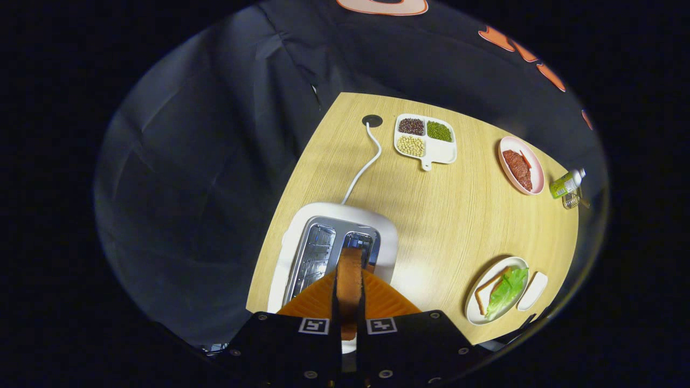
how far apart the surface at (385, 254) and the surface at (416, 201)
0.216 m.

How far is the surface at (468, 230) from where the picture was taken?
0.307 m.

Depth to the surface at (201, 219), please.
0.447 m.

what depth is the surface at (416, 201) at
0.347 m.

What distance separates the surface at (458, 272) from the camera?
0.280 m.

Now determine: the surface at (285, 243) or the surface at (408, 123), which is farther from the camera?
The surface at (408, 123).

